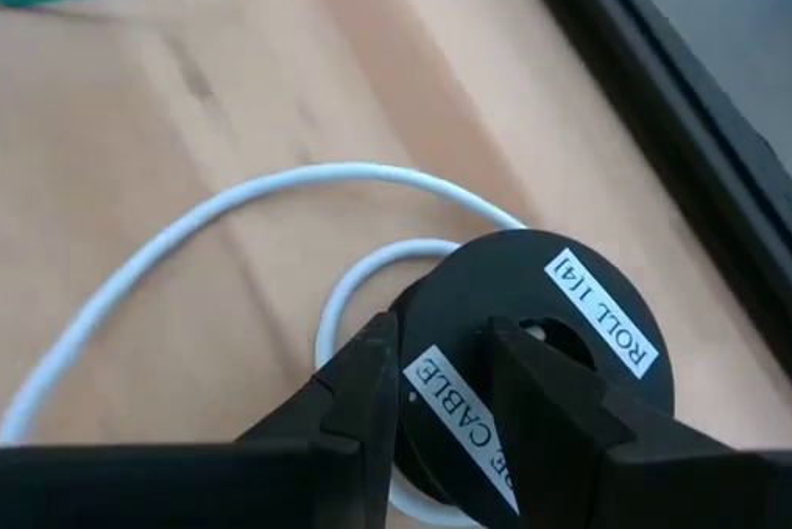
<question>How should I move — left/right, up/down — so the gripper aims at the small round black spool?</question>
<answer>right by 1.0cm, then up by 1.0cm</answer>
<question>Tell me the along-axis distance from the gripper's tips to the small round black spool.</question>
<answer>0.6cm</answer>
